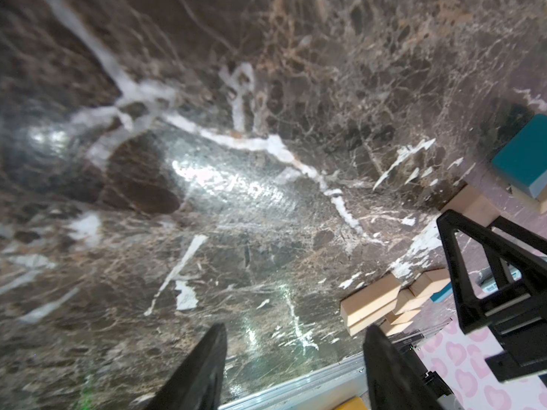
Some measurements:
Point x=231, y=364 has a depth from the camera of 22.2 centimeters.
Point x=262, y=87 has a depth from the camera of 8.1 centimeters.
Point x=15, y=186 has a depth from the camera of 7.5 centimeters.
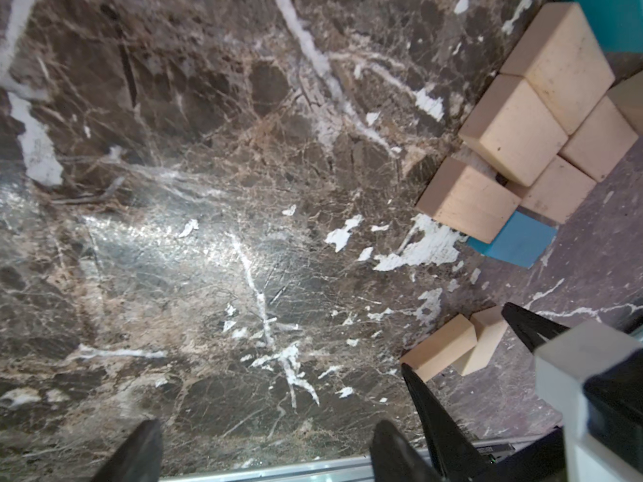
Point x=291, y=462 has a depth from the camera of 28.1 centimeters.
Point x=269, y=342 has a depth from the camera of 19.0 centimeters.
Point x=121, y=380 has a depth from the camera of 15.2 centimeters.
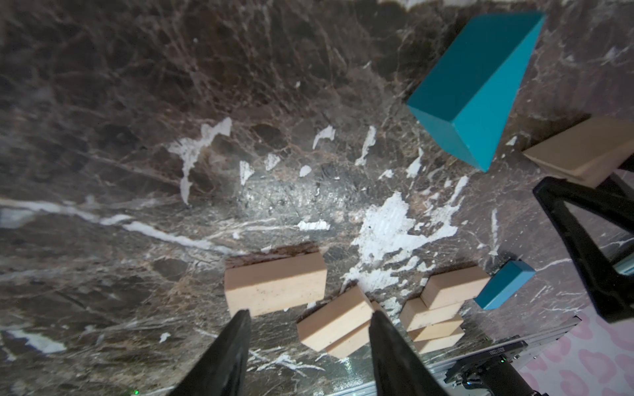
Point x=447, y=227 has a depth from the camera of 17.1 centimeters.
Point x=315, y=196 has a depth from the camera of 12.1 centimeters.
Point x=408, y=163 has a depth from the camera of 12.7 centimeters.
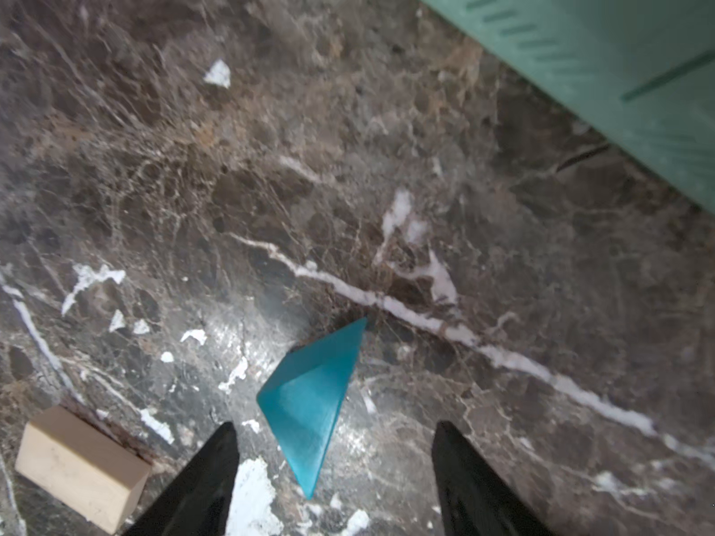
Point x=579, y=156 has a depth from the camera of 10.8 centimeters.
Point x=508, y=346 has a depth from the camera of 12.1 centimeters.
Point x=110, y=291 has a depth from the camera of 13.3 centimeters.
